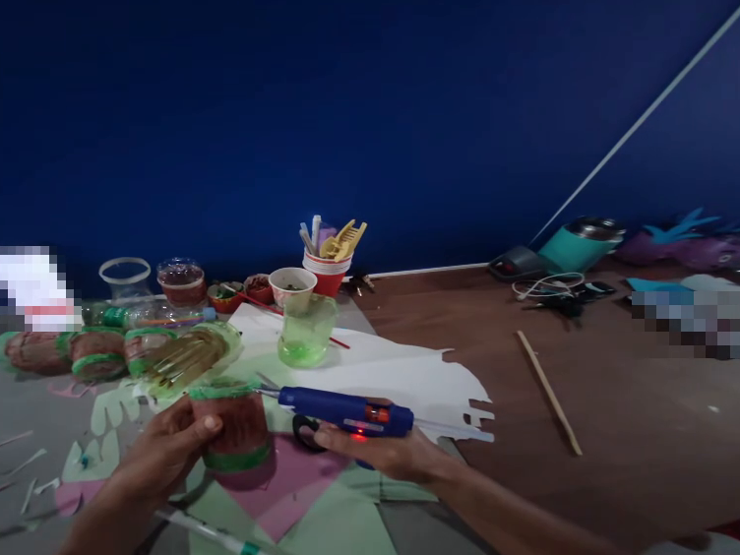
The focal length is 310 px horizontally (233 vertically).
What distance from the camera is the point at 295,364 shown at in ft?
1.302

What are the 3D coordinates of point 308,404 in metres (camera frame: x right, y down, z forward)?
(-0.047, 0.132, 0.234)

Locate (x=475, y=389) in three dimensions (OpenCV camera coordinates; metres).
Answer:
(0.128, 0.191, 0.438)

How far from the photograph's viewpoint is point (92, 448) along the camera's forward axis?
0.249 meters

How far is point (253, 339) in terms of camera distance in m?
0.416

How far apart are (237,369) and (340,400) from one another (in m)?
0.201

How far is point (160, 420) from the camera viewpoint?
0.741 feet

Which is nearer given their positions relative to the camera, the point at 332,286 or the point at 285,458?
the point at 285,458

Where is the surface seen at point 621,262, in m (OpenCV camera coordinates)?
(0.516, -0.036, 0.854)

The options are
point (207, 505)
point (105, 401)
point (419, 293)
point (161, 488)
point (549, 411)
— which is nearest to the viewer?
point (161, 488)

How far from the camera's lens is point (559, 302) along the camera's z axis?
654mm

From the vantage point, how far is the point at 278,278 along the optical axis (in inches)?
19.49

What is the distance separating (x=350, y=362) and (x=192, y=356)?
0.213 m

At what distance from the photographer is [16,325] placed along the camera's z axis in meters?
0.352

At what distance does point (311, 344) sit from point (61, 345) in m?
0.318

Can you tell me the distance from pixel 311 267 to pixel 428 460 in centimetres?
34.2

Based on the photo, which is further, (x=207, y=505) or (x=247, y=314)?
(x=247, y=314)

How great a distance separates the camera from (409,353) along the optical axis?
469 millimetres

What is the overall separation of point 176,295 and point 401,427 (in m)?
0.376

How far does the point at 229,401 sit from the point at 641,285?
807mm

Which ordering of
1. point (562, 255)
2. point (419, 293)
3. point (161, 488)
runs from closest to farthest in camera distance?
1. point (161, 488)
2. point (419, 293)
3. point (562, 255)

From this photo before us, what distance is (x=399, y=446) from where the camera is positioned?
0.228 meters
